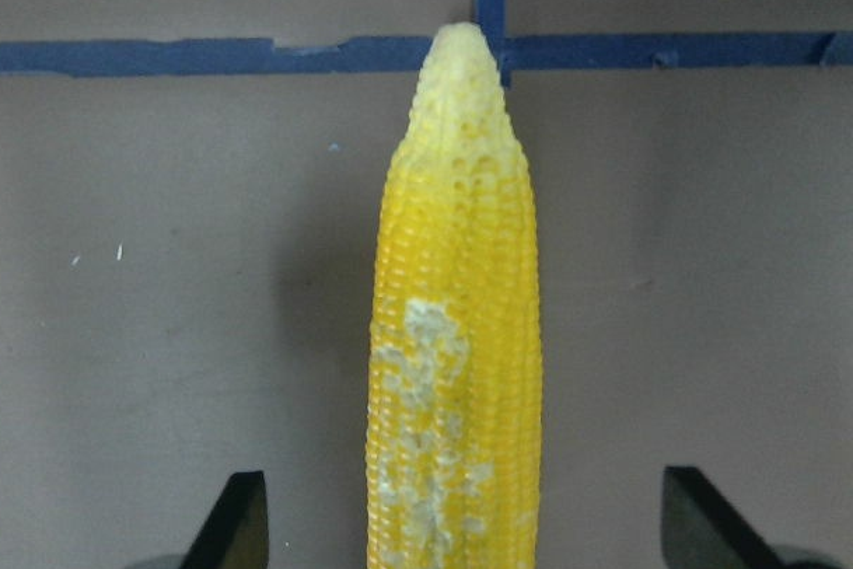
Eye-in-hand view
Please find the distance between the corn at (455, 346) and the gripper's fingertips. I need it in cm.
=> 3.4
